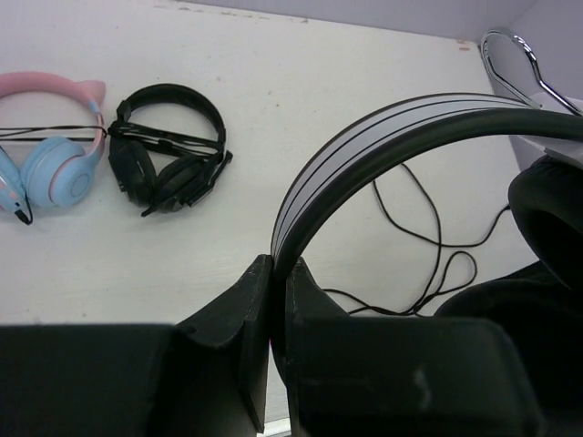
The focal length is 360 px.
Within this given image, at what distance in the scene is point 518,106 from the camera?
11.6 cm

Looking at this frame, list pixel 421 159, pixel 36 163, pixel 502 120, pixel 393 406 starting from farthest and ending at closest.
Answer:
pixel 421 159
pixel 36 163
pixel 502 120
pixel 393 406

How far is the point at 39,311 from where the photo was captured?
428mm

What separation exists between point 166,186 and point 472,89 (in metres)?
0.71

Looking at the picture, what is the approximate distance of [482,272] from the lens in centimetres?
65.0

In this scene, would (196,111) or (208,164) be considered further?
(196,111)

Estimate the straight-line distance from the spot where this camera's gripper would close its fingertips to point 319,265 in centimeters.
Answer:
41.3

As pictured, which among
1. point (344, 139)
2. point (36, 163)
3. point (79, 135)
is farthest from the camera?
point (79, 135)

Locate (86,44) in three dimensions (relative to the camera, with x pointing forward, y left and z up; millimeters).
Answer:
(546, 322, 278)

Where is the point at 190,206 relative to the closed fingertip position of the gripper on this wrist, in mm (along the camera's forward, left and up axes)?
(333, 134, 39)

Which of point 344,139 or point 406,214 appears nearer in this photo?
point 344,139

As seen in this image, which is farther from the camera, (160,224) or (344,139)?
(160,224)

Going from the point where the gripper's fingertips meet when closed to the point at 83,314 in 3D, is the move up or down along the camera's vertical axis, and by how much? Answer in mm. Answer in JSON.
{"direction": "down", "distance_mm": 98}

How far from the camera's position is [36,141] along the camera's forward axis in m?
0.47

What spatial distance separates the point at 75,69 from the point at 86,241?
26.9cm

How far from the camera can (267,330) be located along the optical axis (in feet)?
0.38

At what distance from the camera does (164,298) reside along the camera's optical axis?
0.47m

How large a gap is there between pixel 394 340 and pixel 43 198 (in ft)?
1.62

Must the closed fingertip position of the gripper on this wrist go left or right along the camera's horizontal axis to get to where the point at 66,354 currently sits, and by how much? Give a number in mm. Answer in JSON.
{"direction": "left", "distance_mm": 16}

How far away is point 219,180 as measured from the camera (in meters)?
0.55

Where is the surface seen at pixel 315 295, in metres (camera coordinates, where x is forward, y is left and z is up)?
(0.099, -0.006, -0.020)

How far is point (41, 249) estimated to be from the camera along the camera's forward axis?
1.467ft

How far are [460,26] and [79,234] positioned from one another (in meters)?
0.87

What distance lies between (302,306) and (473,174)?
0.73 meters

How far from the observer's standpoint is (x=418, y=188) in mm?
661

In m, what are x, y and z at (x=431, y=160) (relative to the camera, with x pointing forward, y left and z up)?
(0.691, -0.267, 0.121)

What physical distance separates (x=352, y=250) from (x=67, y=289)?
0.41 meters
